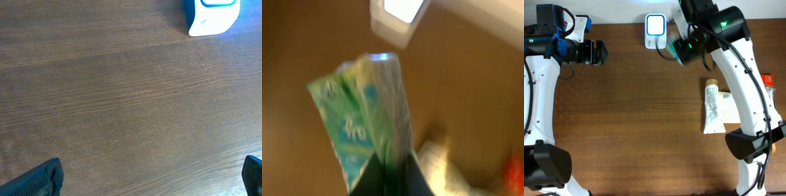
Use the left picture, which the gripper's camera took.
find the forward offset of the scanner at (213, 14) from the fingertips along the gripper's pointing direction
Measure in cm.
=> Approximately 29 cm
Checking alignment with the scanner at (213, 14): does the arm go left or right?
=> Right
